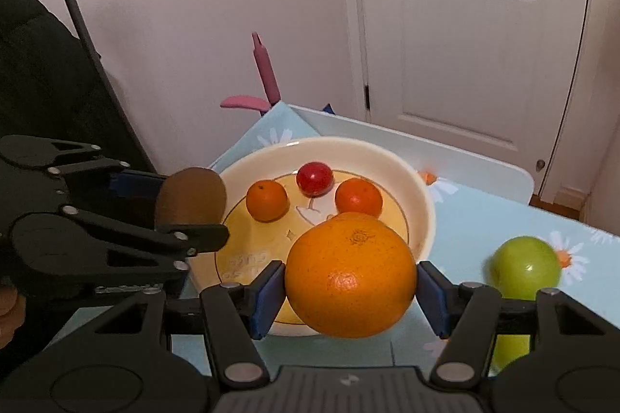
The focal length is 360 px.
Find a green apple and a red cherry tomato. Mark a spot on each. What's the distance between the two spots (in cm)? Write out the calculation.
Green apple: pixel (525, 267), depth ≈ 21.2 cm
Red cherry tomato: pixel (314, 178), depth ≈ 31.9 cm
Difference in the image plane ≈ 15.7 cm
Depth difference = 31.9 − 21.2 = 10.7 cm
Total distance = √(difference in the image plane² + depth difference²) = √(15.7² + 10.7²) = 19.0 cm
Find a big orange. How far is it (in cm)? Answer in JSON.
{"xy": [351, 275], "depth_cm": 11.8}
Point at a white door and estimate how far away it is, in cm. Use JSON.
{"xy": [464, 7], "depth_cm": 100.4}
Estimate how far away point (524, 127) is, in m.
1.158
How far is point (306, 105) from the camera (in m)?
1.230
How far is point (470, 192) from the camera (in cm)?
32.2
